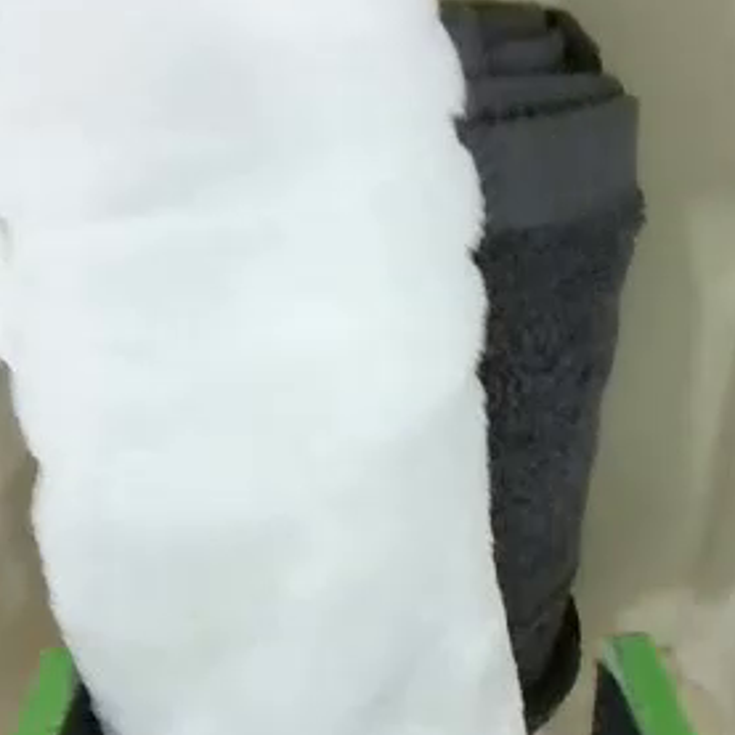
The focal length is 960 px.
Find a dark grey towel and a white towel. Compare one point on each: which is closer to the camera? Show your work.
Dark grey towel: pixel (553, 126), depth ≈ 17.1 cm
White towel: pixel (205, 187), depth ≈ 10.1 cm
Compare the depths: 10.1 < 17.1
Closer to the camera: white towel
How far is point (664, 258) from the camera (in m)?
0.249
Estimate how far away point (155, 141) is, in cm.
10.0
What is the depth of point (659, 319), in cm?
25.8
